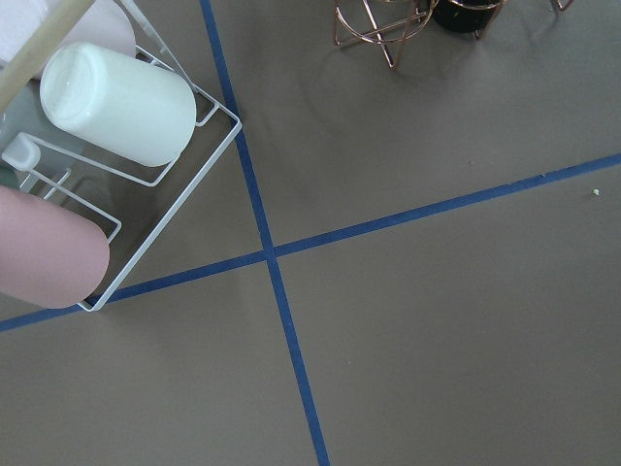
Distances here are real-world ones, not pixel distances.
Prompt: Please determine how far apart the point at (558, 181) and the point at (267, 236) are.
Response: around 0.278 metres

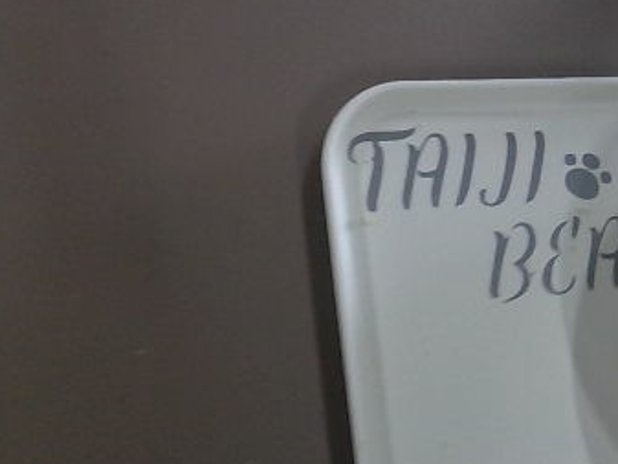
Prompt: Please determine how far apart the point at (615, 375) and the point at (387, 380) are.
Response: around 0.092 metres

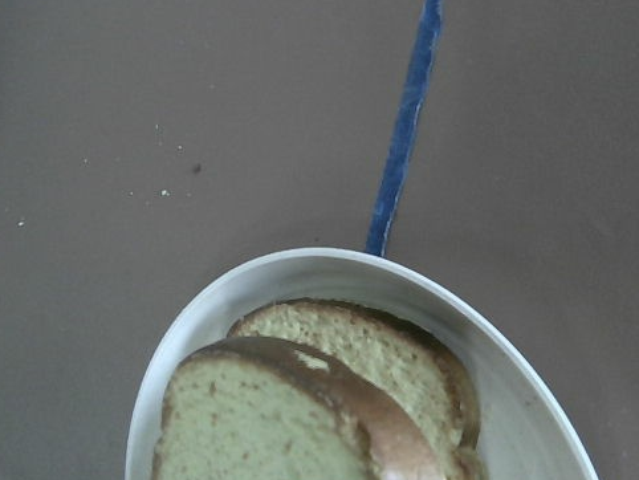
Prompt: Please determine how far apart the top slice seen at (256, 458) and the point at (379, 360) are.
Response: around 0.069 metres

